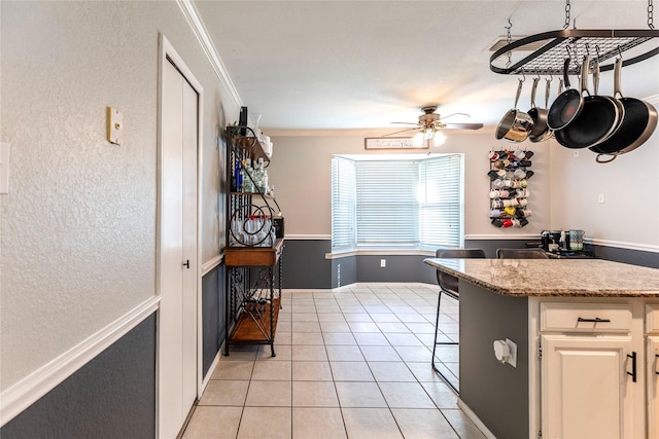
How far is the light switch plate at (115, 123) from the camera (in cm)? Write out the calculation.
Edge pixels: (115, 108), (115, 144)
Real size ~ 12.4 cm
Size in pixels = 144 - 108 = 36 px
Focal length ~ 310 px
Depth = focal length * real size / size in pixels = 310 * 12.4 / 36 = 106.8 cm
